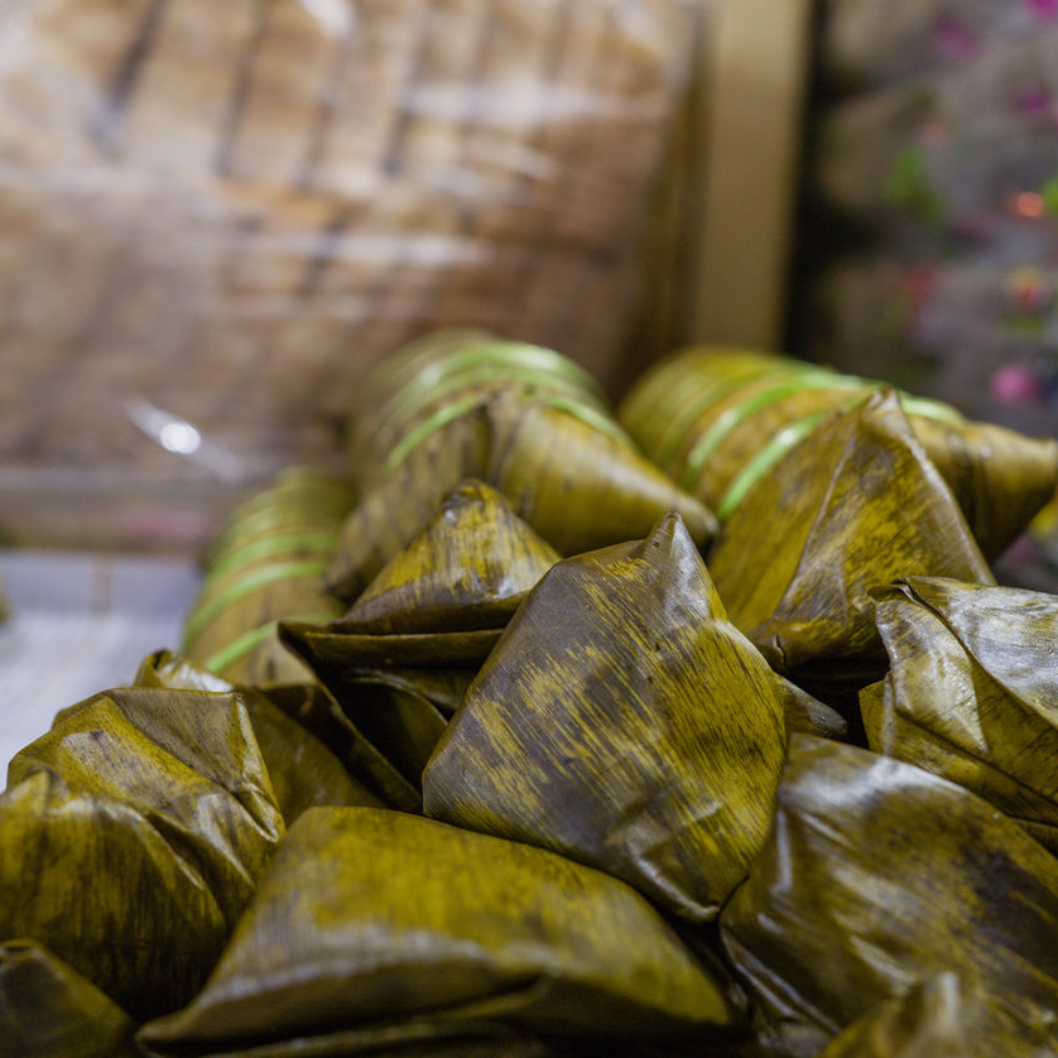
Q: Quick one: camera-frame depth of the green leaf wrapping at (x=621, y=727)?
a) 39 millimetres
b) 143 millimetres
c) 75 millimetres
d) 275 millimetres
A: d) 275 millimetres
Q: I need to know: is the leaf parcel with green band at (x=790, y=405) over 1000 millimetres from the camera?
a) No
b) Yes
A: a) No
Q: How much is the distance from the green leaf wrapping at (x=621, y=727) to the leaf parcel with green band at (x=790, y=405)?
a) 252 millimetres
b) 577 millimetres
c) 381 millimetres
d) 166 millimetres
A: d) 166 millimetres
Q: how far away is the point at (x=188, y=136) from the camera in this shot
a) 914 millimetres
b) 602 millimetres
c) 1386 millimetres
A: b) 602 millimetres
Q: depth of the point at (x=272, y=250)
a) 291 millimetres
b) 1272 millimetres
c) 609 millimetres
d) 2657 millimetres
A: c) 609 millimetres
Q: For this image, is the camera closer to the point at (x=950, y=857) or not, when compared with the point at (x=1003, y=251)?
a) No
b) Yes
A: b) Yes
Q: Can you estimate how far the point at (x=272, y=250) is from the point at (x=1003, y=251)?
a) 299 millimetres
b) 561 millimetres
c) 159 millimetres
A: a) 299 millimetres
